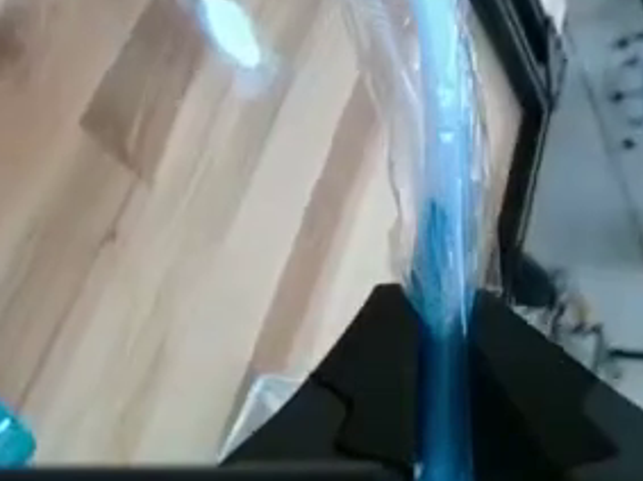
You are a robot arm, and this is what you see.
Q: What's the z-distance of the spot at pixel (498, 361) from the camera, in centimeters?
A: 7.9 centimeters
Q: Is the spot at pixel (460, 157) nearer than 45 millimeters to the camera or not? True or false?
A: False
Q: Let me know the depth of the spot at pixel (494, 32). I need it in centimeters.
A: 56.5 centimeters
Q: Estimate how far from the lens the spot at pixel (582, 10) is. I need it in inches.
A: 148.0 inches
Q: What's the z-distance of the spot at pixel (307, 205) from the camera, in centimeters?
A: 37.7 centimeters
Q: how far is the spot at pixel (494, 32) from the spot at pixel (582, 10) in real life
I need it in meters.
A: 3.587 meters
